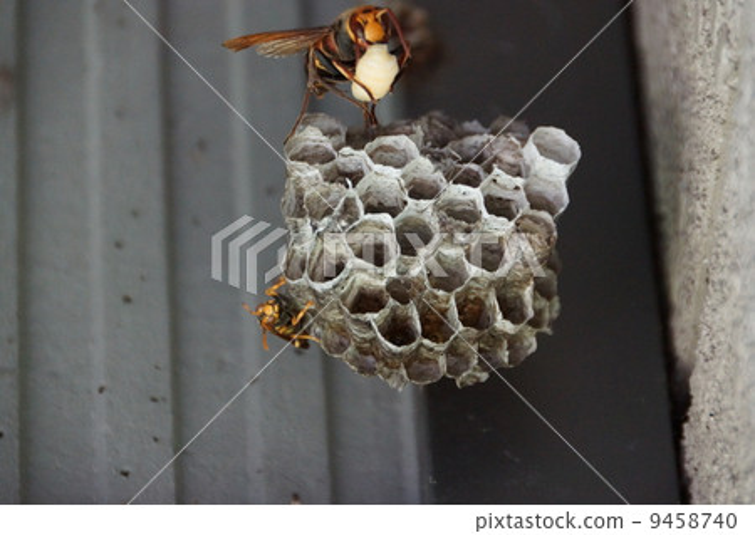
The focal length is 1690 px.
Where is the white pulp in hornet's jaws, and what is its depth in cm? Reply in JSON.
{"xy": [374, 72], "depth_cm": 23.5}
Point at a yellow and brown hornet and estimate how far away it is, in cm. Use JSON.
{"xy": [343, 56], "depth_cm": 23.8}
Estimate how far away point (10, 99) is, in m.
0.271
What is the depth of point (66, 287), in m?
0.264
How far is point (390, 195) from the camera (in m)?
0.241
